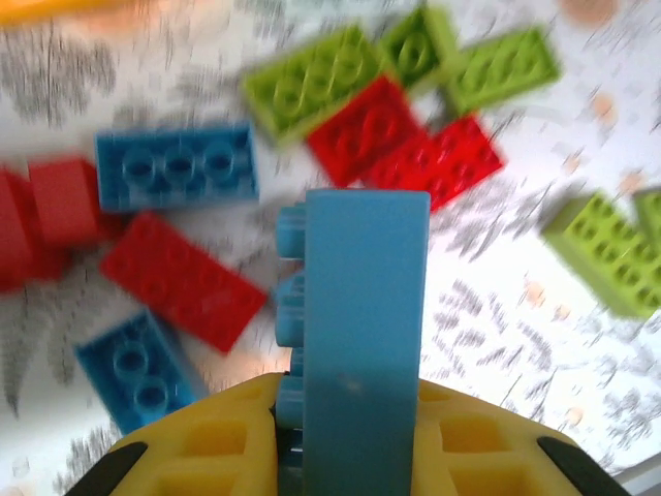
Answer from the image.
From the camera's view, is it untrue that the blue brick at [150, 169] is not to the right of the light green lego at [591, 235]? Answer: no
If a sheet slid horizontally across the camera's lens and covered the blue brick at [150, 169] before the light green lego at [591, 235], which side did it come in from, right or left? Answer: left
